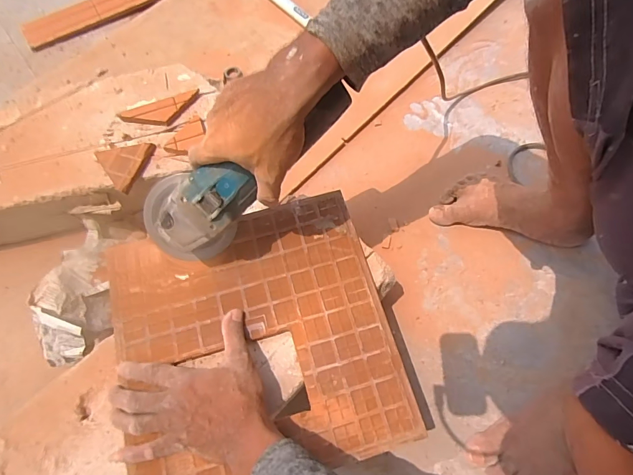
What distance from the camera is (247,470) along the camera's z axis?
32.4 cm

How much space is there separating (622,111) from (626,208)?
134mm

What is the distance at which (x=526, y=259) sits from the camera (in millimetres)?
568

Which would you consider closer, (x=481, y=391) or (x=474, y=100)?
(x=481, y=391)

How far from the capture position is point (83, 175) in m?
0.51

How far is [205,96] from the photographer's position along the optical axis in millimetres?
565

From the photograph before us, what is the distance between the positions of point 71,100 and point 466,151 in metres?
0.63

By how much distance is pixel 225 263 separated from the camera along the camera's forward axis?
17.93 inches

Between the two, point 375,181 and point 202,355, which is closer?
point 202,355

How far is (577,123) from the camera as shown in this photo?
293 millimetres

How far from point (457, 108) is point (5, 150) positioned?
0.72m

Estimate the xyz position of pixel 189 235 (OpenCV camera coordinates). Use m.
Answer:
(-0.133, -0.002, 0.396)

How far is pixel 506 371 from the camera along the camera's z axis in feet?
1.68

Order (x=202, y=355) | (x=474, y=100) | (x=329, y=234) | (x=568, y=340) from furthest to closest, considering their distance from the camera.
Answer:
(x=474, y=100)
(x=568, y=340)
(x=329, y=234)
(x=202, y=355)

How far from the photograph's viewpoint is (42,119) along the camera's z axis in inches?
21.72

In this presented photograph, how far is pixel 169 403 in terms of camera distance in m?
0.37

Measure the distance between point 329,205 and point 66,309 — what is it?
34.3 cm

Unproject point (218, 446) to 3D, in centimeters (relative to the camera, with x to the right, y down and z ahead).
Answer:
(-9.0, 19.3, 35.1)

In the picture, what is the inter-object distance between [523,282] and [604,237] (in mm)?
162

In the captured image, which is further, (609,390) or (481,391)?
(481,391)

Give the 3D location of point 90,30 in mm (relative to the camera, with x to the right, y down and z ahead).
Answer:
(-465, -426, 780)

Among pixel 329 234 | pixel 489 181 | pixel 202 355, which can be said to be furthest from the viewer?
pixel 489 181

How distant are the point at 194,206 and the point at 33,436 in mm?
296
